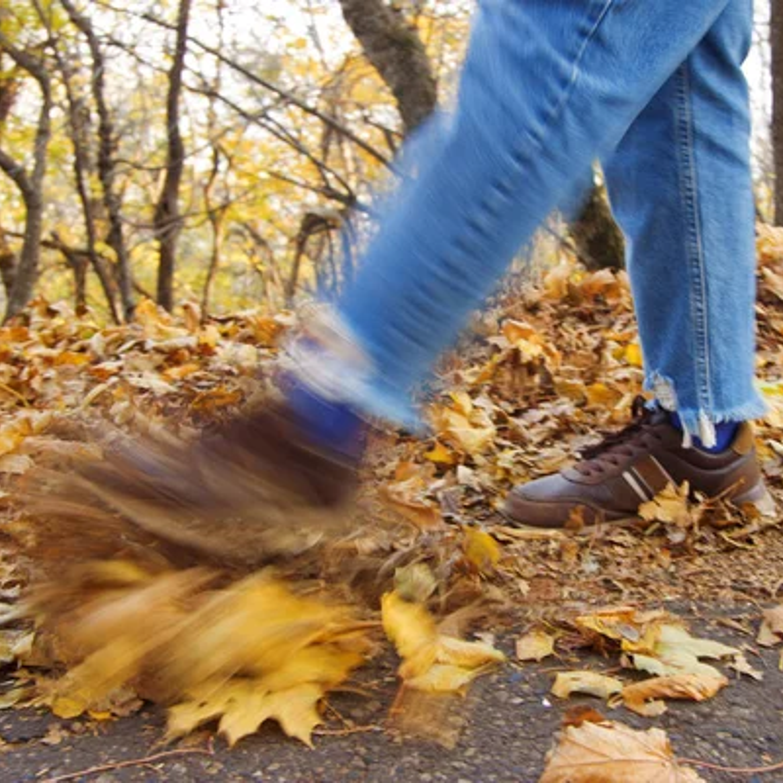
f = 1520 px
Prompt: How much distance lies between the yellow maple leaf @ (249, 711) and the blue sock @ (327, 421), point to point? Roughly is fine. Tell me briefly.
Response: approx 0.3 meters

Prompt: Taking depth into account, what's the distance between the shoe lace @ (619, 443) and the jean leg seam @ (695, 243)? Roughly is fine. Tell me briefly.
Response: Roughly 0.3 meters.

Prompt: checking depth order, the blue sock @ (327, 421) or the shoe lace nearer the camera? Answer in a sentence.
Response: The blue sock is in front.

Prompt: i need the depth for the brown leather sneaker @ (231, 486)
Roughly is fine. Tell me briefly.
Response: About 1.4 meters.

